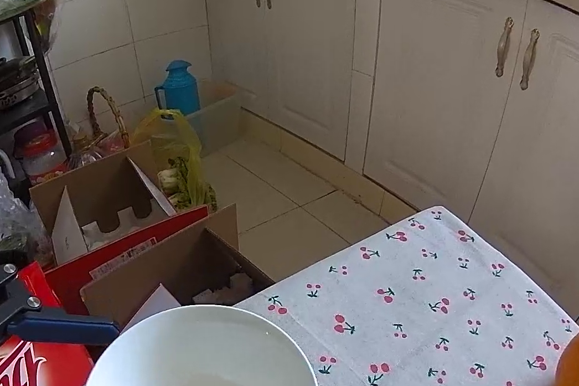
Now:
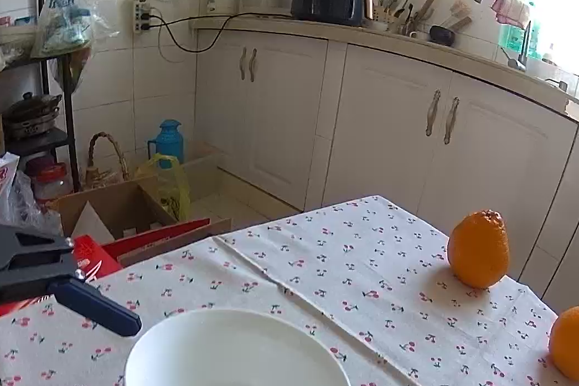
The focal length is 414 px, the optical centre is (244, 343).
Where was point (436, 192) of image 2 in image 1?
[510, 150]
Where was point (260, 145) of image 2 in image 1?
[287, 82]
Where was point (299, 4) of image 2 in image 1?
out of view
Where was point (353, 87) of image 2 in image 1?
[396, 10]
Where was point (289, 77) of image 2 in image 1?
[313, 1]
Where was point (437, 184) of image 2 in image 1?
[511, 140]
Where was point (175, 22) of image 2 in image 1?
out of view
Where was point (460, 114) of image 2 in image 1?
[542, 51]
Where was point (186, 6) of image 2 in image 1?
out of view
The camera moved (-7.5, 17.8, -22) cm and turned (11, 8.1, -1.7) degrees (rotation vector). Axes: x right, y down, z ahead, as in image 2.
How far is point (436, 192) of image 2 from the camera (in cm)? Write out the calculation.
In image 1: (510, 150)
Lens distortion: too large to triangulate
Estimated depth: about 103.9 cm
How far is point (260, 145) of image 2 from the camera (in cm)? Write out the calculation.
In image 1: (287, 82)
Lens distortion: too large to triangulate
Estimated depth: about 152.9 cm
